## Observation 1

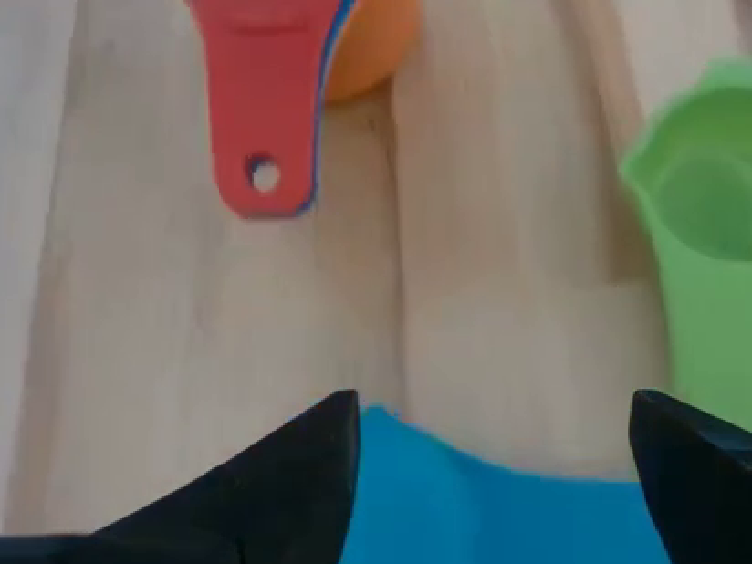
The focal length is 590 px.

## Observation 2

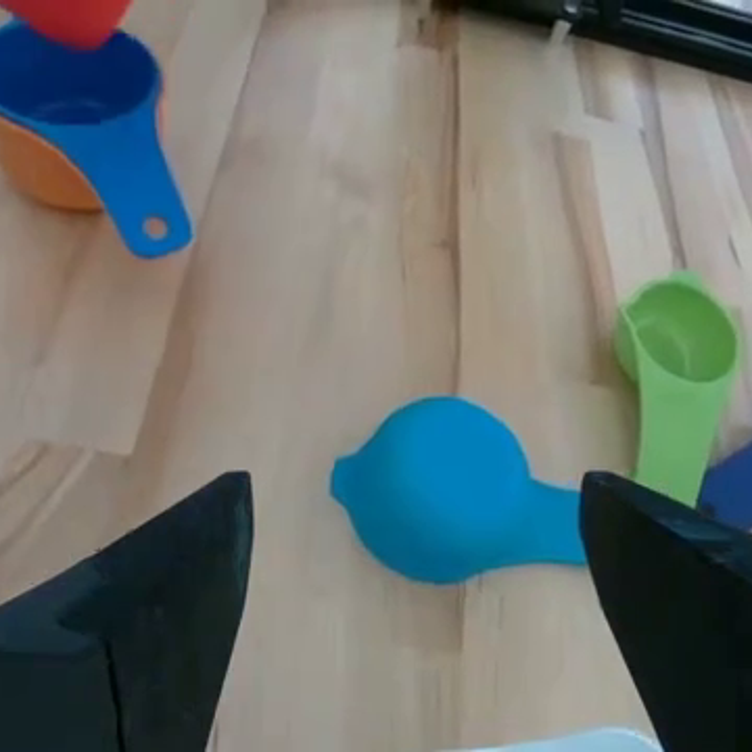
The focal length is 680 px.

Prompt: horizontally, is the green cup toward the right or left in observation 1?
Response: Right.

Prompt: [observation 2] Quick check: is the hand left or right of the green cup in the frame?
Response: Left.

